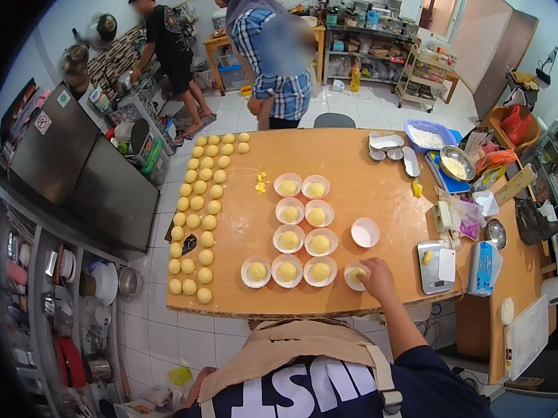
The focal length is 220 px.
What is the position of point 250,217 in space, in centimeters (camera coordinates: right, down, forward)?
(-9.5, 2.6, 71.9)

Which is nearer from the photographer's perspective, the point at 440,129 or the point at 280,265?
the point at 280,265

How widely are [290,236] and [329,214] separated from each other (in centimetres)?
14.4

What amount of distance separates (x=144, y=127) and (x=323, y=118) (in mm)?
1353

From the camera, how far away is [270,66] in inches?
25.49

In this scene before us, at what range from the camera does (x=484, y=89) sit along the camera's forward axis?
159.2 centimetres

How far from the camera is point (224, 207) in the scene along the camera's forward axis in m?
0.741

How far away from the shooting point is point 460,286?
0.497 meters

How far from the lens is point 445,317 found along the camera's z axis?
98.0 centimetres

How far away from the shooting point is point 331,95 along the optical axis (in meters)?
2.076

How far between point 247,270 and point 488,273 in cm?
79.6

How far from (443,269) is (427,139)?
58.6cm

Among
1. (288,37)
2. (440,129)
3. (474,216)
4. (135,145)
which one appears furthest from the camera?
(135,145)

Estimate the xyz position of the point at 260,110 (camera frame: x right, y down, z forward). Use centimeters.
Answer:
(-9.3, -45.2, 91.7)

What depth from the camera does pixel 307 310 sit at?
1.867ft

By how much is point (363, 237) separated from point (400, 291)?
21.0cm

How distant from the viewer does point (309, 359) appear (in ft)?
0.764

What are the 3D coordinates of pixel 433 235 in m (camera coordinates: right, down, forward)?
(0.532, 0.090, 0.600)

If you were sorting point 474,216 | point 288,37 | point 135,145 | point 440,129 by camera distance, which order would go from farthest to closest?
point 135,145, point 440,129, point 288,37, point 474,216

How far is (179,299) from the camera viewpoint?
605 mm

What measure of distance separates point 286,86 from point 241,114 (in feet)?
4.510

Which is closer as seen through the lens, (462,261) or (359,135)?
(462,261)
